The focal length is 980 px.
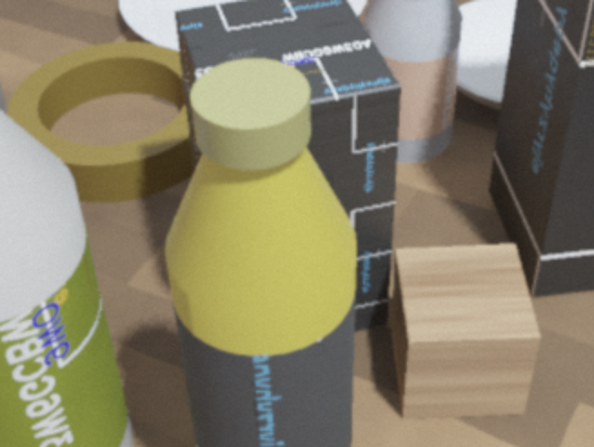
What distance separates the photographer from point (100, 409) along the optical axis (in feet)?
1.105

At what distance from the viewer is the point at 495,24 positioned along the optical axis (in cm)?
56.6

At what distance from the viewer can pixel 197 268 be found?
0.265 m

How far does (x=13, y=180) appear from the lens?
27.1 cm

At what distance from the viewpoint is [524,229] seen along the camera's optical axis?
0.428 m

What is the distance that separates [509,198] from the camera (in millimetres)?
444

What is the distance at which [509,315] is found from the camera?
35.8cm

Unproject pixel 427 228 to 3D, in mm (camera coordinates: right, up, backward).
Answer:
(62, -2, -461)

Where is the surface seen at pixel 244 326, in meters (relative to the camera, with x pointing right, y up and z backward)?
(-0.014, -0.028, -0.267)

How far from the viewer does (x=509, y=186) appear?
442 millimetres

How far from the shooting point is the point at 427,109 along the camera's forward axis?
1.554 ft
